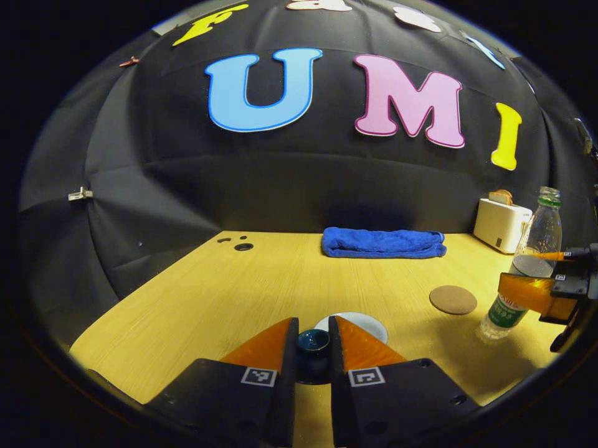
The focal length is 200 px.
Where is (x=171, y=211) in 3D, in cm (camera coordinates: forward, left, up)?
(59.9, 44.9, 5.4)

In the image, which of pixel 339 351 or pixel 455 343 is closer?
pixel 339 351

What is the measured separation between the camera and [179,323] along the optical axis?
227 mm

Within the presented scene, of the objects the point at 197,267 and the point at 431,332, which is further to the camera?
the point at 197,267

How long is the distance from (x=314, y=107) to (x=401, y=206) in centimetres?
39.8

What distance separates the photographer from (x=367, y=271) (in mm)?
392

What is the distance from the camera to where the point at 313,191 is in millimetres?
546

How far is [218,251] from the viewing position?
525 millimetres

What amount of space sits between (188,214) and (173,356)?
563 mm

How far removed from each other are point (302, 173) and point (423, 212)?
15.39 inches

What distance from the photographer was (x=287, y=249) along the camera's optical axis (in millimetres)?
527

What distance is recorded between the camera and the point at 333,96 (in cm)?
41.1

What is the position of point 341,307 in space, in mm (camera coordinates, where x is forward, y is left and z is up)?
(280, -64, -148)

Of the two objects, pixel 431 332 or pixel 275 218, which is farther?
pixel 275 218

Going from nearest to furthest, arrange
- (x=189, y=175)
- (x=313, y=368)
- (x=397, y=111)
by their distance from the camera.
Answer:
1. (x=313, y=368)
2. (x=397, y=111)
3. (x=189, y=175)

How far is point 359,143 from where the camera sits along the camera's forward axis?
1.514 feet

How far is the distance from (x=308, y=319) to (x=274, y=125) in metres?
0.493

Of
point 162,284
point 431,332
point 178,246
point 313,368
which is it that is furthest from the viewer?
point 178,246

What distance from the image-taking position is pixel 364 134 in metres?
0.448

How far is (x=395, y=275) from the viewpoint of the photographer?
36.1 centimetres

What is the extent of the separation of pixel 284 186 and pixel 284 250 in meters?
0.201

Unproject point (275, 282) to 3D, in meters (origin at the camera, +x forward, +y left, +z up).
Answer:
(0.363, 0.047, -0.127)

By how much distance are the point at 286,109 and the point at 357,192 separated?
0.322 meters
